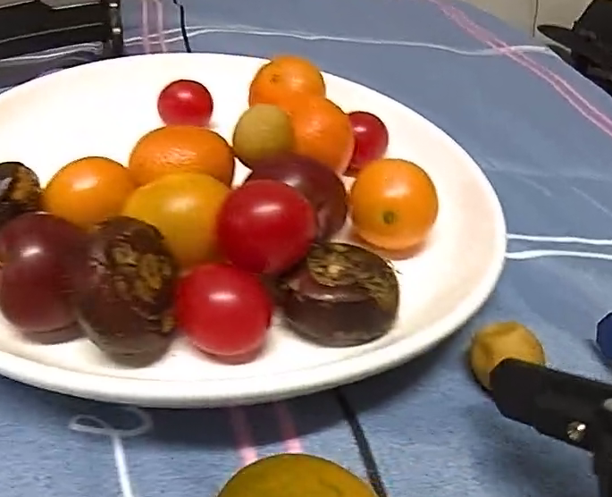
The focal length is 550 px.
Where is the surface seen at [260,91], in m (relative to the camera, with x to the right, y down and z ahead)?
(-0.024, -0.086, 0.290)

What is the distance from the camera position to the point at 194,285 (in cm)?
16.1

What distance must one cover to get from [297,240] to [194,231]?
1.37 inches

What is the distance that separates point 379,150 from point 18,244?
0.179 m

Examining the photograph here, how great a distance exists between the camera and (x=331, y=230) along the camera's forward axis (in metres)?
0.204

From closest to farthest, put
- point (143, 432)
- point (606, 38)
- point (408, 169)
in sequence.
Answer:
point (143, 432) < point (408, 169) < point (606, 38)

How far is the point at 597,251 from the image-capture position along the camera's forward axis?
0.269 meters

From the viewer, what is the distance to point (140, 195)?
0.183 metres

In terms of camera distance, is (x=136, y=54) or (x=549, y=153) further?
(x=136, y=54)

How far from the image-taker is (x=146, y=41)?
1.423 feet

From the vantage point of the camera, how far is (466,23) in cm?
59.3

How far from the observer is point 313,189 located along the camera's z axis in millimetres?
197

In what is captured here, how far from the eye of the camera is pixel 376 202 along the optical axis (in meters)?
0.212

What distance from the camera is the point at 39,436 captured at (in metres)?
0.145

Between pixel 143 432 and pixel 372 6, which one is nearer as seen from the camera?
pixel 143 432

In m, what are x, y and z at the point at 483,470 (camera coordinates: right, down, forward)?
(0.057, 0.067, 0.156)

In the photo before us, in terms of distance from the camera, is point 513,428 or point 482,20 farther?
point 482,20

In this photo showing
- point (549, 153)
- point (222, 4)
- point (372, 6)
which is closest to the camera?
point (549, 153)

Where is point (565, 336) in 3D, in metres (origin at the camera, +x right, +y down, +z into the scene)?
(0.108, 0.032, 0.209)

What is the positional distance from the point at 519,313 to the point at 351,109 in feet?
0.493

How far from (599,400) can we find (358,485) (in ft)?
0.225

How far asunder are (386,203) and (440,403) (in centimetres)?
7.9

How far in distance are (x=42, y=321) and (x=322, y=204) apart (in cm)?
10.3
